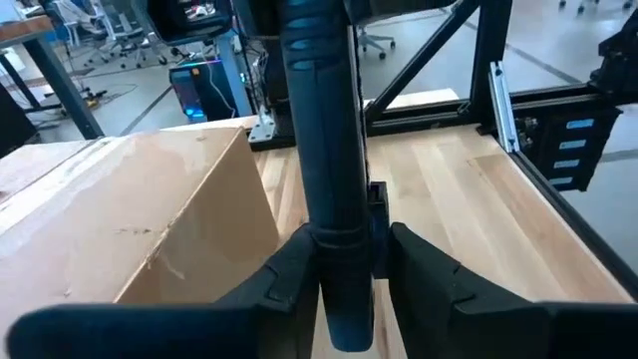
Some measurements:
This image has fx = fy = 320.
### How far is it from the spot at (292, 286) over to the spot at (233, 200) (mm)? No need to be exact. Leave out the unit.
265

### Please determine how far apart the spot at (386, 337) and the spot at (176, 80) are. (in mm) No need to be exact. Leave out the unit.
2442

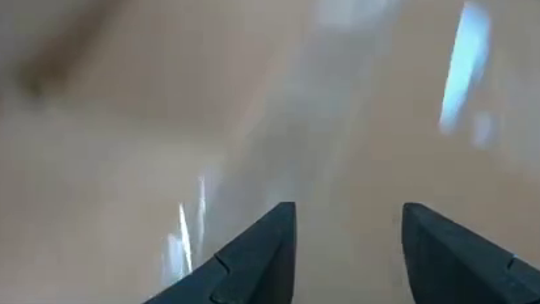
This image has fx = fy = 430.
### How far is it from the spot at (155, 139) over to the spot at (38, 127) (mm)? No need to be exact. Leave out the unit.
114

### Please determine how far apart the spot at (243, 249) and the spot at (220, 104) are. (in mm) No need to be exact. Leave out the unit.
379

